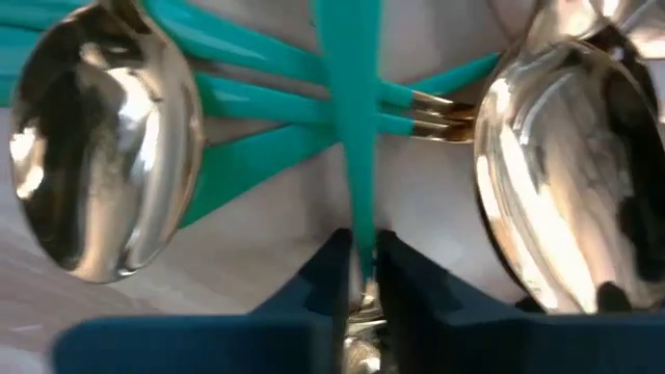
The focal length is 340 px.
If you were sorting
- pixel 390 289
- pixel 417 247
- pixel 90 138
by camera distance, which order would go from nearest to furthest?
pixel 90 138, pixel 390 289, pixel 417 247

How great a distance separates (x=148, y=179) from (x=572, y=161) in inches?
3.74

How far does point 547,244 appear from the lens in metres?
0.080

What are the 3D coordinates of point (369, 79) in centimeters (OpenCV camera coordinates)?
(0.9, -2.5, 7.7)

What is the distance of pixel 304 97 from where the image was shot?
7.9 centimetres

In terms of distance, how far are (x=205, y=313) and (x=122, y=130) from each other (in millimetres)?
72

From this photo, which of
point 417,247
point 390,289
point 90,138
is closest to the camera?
point 90,138

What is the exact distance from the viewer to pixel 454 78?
3.10 inches

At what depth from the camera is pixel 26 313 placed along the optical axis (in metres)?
0.102

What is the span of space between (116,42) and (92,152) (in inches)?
0.86

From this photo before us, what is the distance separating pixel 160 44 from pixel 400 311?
0.077 metres

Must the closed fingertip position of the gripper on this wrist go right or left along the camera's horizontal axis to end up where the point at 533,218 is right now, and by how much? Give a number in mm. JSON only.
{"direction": "right", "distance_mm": 38}

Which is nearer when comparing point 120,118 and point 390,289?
point 120,118

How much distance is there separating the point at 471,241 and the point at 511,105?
0.050 metres

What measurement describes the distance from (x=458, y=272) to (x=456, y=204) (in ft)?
0.100

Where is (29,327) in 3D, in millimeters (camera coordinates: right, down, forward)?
(-94, 44, 106)

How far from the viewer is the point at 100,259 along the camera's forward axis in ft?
0.228

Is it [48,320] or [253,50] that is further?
[48,320]

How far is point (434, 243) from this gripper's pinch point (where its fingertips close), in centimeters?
2.4

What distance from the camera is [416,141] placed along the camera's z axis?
8.9cm

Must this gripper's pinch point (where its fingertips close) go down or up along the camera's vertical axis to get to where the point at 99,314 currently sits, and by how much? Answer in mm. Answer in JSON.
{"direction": "down", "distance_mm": 22}

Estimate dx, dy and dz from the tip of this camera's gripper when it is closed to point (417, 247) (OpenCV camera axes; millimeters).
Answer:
(18, 1, 0)

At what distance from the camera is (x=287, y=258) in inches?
4.16

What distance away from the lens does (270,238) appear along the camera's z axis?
0.329 ft

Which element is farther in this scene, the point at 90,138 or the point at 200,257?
the point at 200,257

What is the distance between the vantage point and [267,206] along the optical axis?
0.093m

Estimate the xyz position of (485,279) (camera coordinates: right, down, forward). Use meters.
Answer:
(0.057, 0.033, 0.122)
